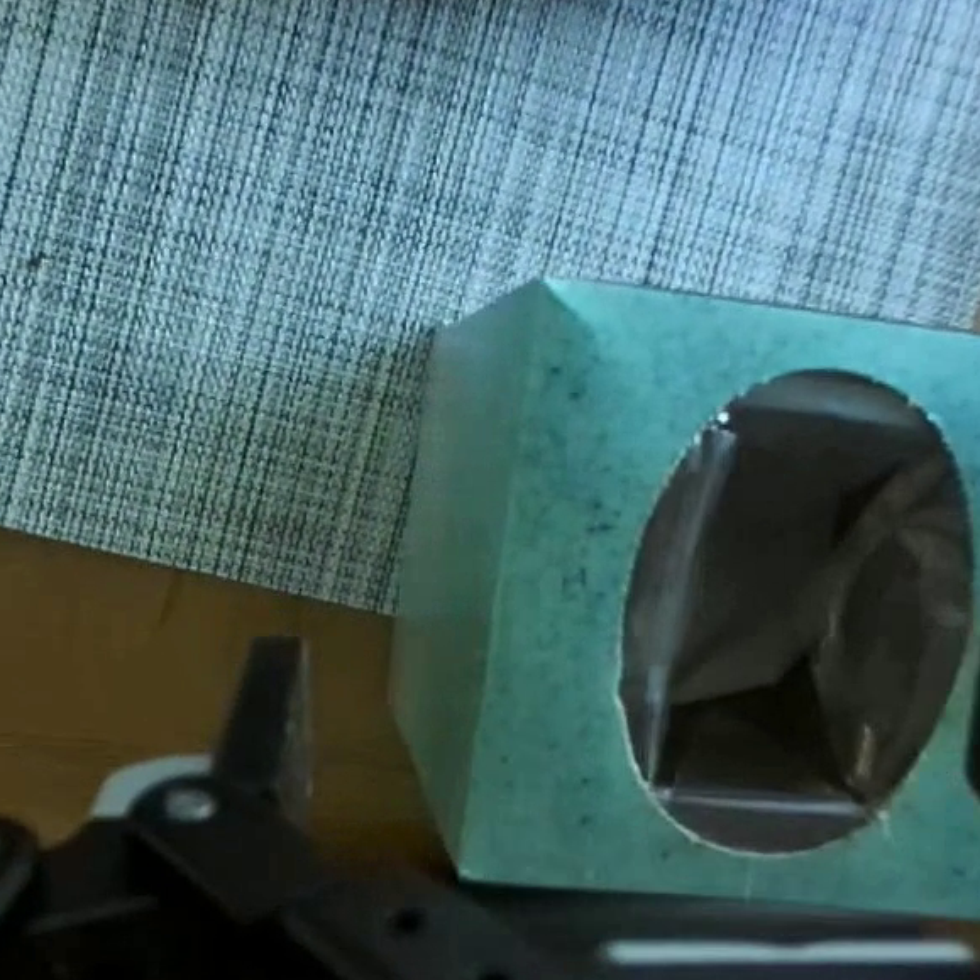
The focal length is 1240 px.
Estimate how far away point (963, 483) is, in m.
0.221
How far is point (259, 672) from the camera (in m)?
0.143
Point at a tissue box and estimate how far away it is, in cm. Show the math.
Position in the image: (754, 500)
Opposite edges: (707, 894), (786, 310)
Size in pixels = √((786 - 707)² + (894 - 310)²) = 589 px
True size ≈ 10.5 cm
Depth = focal length · true size / size in pixels = 1240 · 10.5 / 589 = 22.1 cm
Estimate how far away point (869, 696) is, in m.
0.225
